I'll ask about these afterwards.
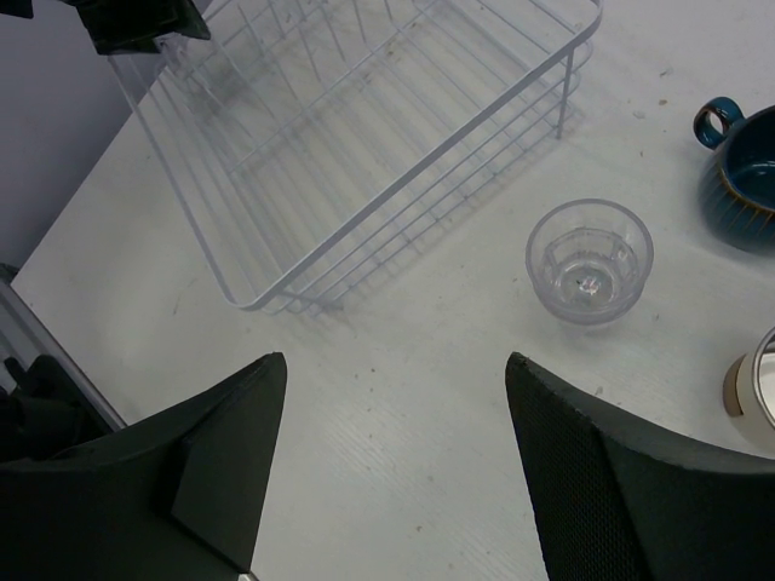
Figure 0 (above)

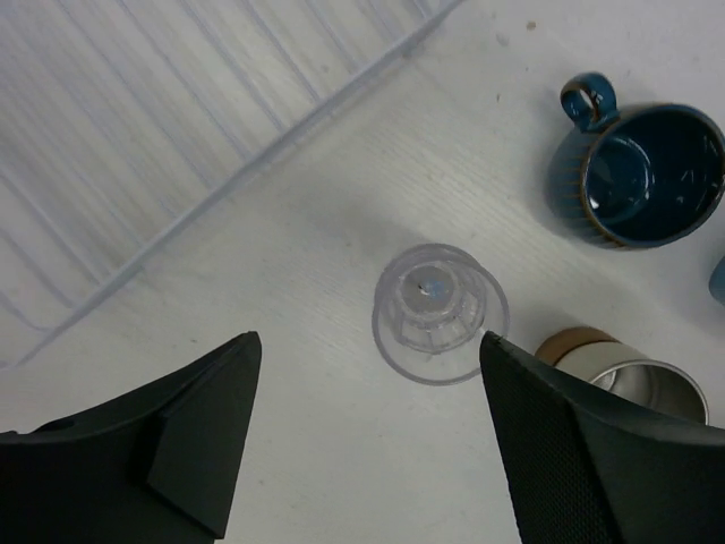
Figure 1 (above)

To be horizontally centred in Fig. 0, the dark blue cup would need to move left.
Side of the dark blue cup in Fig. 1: right.
